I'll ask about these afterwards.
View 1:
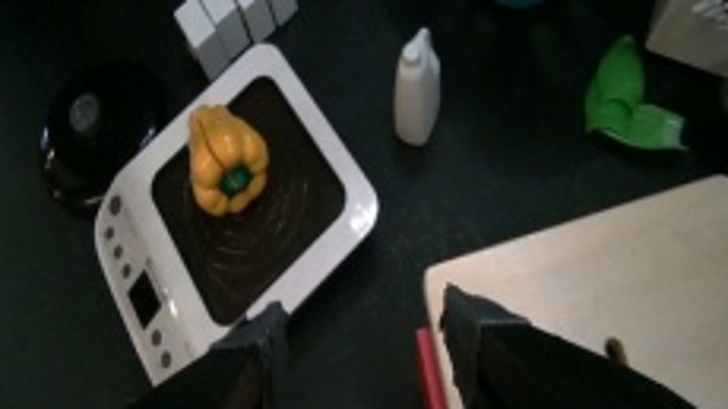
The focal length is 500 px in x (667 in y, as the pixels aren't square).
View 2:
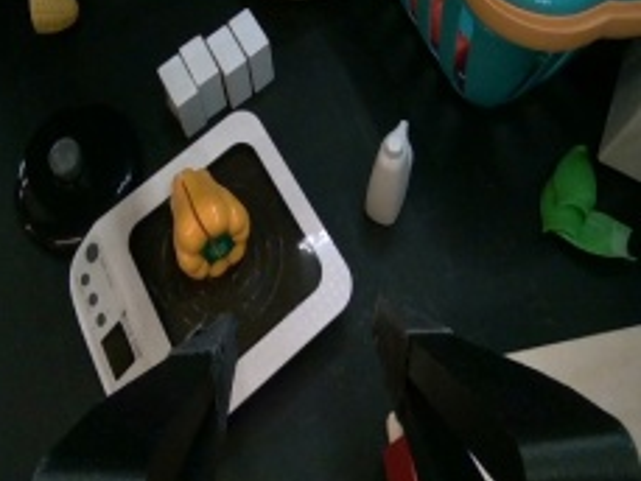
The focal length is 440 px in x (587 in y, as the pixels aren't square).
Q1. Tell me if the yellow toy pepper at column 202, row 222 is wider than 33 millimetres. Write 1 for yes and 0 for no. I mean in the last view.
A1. 1

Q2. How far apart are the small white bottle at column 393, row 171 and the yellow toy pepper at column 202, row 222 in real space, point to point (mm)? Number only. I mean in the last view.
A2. 135

